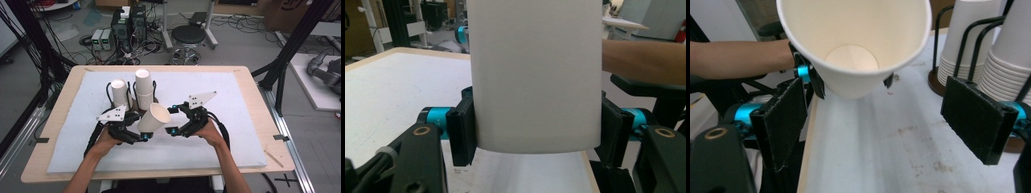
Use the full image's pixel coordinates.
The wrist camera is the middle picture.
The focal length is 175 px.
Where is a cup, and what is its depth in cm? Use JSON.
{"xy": [536, 76], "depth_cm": 6.9}
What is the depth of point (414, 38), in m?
2.510
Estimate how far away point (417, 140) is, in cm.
6.2
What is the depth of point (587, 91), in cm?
7.3
